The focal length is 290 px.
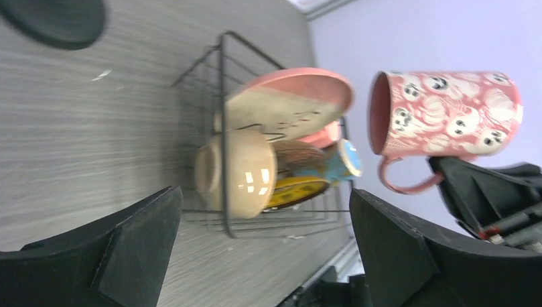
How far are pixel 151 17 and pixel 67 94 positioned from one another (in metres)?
0.175

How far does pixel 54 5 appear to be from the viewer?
0.926 feet

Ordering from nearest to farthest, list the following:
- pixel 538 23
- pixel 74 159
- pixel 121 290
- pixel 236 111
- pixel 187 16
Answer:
pixel 121 290 → pixel 74 159 → pixel 236 111 → pixel 187 16 → pixel 538 23

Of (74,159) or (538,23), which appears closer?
(74,159)

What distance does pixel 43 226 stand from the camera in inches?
10.06

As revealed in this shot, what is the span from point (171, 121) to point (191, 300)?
9.32 inches

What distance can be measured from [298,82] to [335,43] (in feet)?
2.016

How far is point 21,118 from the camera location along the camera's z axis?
0.842 ft

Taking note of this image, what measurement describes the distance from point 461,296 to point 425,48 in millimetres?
858

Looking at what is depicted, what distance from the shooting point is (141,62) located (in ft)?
1.223

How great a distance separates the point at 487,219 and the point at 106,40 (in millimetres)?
464

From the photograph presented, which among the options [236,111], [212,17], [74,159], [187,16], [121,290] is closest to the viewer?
[121,290]

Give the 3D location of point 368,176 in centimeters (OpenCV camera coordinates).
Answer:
(29.2, 7.0, 86.9)

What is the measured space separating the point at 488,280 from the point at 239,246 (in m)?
0.433

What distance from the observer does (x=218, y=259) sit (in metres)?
0.419

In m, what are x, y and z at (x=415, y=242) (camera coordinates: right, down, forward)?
(0.040, 0.025, 0.080)

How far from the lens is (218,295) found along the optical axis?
405mm

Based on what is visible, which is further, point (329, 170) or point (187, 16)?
point (329, 170)

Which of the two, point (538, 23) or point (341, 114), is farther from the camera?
point (538, 23)

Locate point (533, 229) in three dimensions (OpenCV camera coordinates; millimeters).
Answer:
(253, 73, 277)

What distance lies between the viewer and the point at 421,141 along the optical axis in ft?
0.905

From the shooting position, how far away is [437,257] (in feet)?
0.230

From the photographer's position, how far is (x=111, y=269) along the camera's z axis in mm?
82
